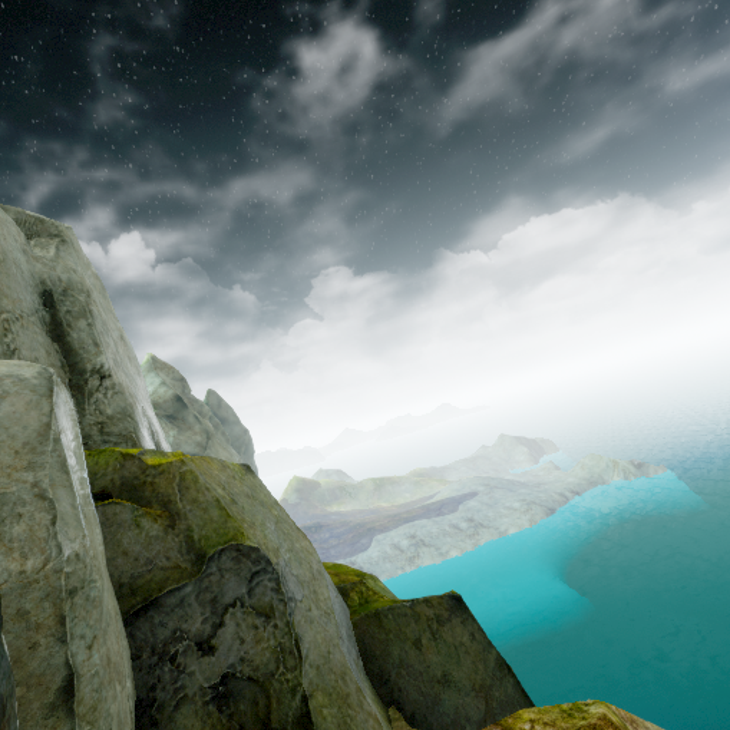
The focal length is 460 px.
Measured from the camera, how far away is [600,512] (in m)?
58.5

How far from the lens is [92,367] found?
11359mm

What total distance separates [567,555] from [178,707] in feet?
175

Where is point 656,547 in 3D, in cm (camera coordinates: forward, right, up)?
(5503, 3495, -2208)

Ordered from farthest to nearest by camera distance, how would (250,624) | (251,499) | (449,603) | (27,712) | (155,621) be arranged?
(449,603), (251,499), (250,624), (155,621), (27,712)

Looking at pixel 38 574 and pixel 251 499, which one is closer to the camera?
pixel 38 574

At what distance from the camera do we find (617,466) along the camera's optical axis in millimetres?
62125

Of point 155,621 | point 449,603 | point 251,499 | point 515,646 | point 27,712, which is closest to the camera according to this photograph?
point 27,712

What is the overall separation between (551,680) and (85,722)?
41.8m

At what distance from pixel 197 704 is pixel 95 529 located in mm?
3648

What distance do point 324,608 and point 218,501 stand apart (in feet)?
10.6

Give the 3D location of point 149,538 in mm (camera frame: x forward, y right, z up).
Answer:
(7645, -3667, -2978)

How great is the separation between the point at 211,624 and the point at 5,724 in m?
7.34

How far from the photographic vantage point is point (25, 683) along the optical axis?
360 centimetres

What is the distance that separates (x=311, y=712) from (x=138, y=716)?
2622 mm

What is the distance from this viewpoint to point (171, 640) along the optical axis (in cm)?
709

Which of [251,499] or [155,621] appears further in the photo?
[251,499]

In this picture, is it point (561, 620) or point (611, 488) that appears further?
point (611, 488)

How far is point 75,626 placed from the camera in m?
3.95

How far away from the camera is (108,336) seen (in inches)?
512

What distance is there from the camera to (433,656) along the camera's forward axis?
35.4 ft

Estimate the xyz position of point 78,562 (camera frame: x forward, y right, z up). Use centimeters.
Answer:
(408, -262, -182)

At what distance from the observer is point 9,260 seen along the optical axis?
1011 centimetres
